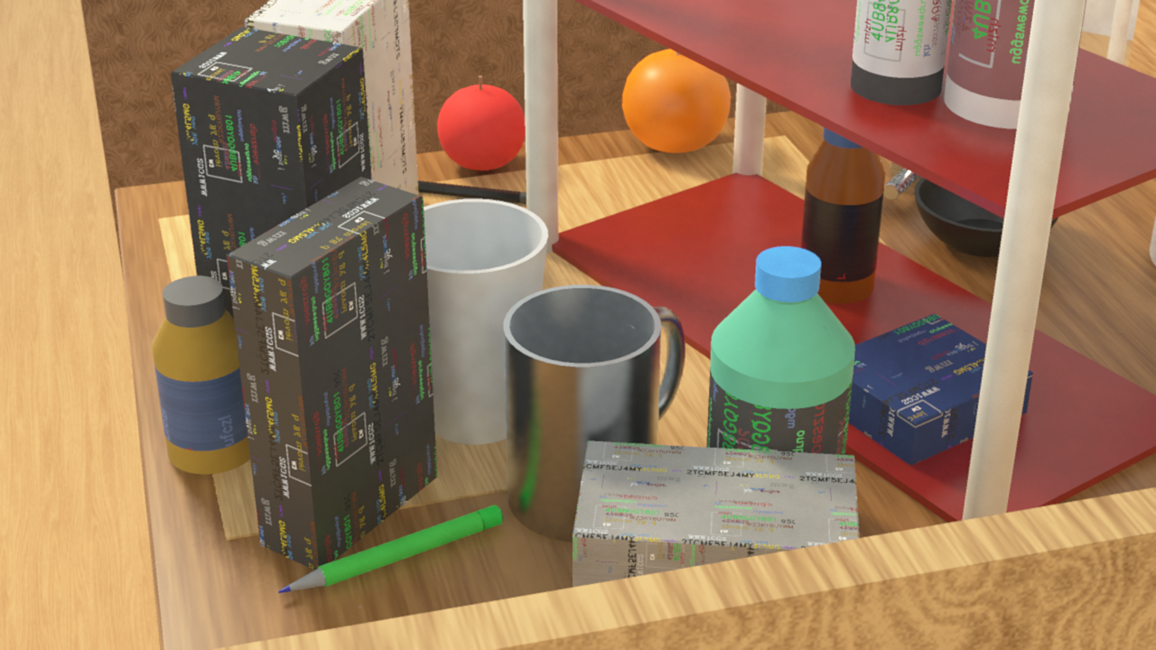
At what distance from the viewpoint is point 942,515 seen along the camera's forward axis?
0.906m

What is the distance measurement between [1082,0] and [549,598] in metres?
0.374

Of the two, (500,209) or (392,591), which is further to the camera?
(500,209)

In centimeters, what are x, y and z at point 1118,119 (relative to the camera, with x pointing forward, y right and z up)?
(88.3, 26.7, 10.1)

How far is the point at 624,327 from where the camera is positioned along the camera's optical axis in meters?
0.902

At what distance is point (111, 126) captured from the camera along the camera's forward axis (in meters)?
1.483

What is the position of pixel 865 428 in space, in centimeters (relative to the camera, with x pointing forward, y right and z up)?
(95.8, 15.4, -5.5)

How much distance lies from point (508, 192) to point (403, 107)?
0.312 feet

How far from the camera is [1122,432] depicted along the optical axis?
96.2 centimetres

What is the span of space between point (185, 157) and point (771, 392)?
0.323m

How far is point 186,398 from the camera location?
914 mm

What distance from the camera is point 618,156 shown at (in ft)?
4.155

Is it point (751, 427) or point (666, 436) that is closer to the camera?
point (751, 427)

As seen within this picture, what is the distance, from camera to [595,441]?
33.81 inches

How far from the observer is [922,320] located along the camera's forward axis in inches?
39.66

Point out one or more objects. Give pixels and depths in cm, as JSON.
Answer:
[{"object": "bottle", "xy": [200, 379], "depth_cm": 90.8}, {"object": "cup", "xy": [476, 307], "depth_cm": 90.6}]

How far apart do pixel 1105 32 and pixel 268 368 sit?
9.407ft

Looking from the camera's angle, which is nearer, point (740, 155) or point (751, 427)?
point (751, 427)
